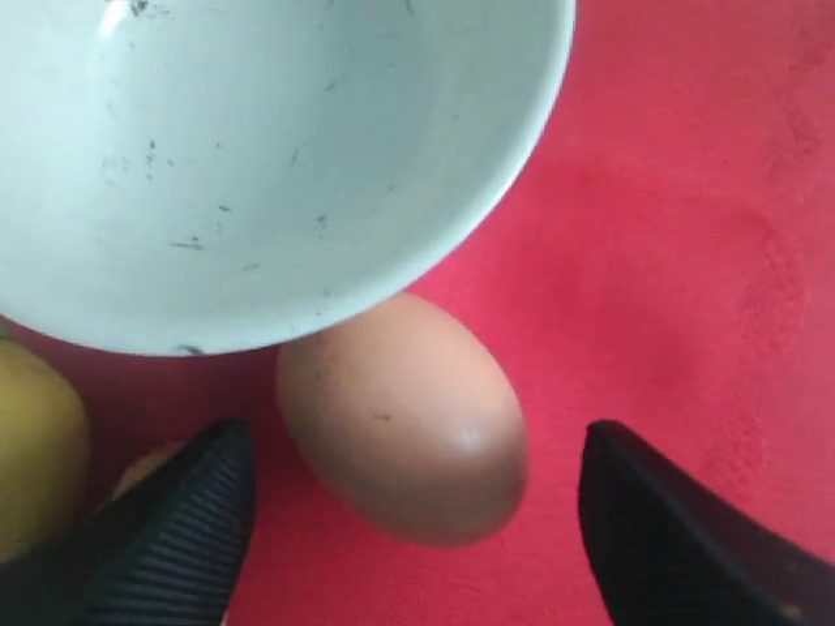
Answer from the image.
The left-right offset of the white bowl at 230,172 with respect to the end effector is 4.5 cm to the left.
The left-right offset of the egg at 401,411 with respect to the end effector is 0.4 cm to the left.
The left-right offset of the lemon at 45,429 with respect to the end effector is 6.9 cm to the left.
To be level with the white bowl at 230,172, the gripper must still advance 5.2 cm.
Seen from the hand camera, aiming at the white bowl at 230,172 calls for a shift up.
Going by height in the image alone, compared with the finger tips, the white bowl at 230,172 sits higher.
